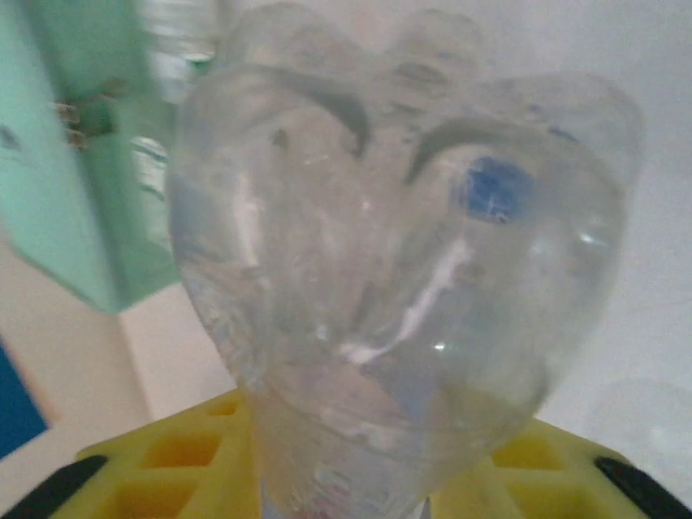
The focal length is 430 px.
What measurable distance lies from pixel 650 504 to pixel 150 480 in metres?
0.066

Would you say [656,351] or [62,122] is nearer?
[656,351]

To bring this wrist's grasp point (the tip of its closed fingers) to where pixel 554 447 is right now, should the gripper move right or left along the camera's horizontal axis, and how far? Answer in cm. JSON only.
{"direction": "right", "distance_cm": 3.2}

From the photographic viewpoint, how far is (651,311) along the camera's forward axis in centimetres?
17.3

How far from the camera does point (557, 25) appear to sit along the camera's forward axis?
0.151 meters

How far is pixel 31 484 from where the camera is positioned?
62.8 cm

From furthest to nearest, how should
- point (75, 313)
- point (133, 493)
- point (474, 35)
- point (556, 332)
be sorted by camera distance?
point (75, 313) → point (556, 332) → point (474, 35) → point (133, 493)

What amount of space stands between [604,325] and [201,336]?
1.262ft

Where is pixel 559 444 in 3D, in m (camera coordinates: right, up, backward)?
(0.035, -0.030, -0.068)

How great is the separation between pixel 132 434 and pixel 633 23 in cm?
18.2

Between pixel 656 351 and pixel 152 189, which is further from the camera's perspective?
pixel 152 189

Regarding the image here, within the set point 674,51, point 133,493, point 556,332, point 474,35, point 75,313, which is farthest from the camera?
point 75,313

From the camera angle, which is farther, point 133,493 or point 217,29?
point 217,29

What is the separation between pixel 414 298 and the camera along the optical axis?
179 mm

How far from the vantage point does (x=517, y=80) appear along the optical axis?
0.167 m

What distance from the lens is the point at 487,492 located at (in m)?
0.056

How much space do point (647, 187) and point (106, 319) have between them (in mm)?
662

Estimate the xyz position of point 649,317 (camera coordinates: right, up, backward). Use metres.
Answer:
(0.127, -0.024, -0.175)

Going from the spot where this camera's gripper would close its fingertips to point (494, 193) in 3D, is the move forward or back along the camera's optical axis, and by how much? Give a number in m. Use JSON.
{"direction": "forward", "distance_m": 0.082}

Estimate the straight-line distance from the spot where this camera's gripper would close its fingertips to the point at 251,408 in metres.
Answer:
0.024

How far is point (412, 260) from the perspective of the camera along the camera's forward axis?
0.177 meters

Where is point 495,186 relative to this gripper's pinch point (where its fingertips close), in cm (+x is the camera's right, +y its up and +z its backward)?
(6.2, 6.4, -8.2)

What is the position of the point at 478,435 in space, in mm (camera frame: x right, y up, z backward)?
(23, -30, -72)

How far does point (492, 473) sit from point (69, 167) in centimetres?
28.7

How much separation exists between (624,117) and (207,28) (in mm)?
202

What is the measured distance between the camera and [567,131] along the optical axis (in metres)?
0.164

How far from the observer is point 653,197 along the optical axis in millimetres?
156
